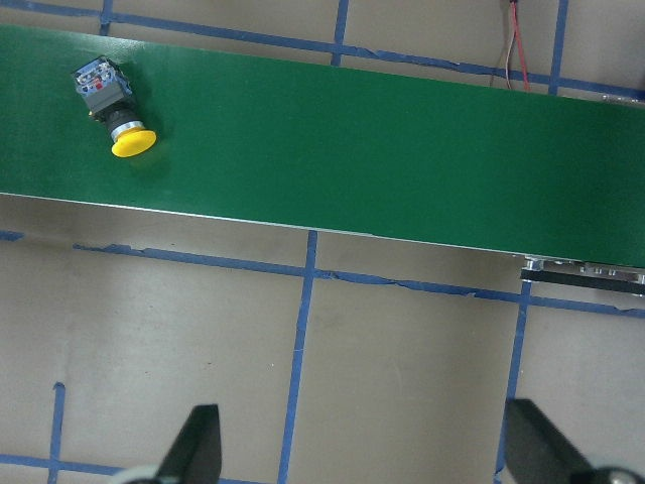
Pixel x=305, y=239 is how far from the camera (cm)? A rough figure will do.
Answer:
roughly 50 centimetres
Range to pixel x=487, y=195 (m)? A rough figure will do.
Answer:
roughly 0.43 metres
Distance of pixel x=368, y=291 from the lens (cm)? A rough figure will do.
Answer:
roughly 51 centimetres
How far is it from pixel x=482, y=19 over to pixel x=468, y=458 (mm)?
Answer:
roughly 477 millimetres
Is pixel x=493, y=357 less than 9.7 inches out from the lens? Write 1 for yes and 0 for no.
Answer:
0
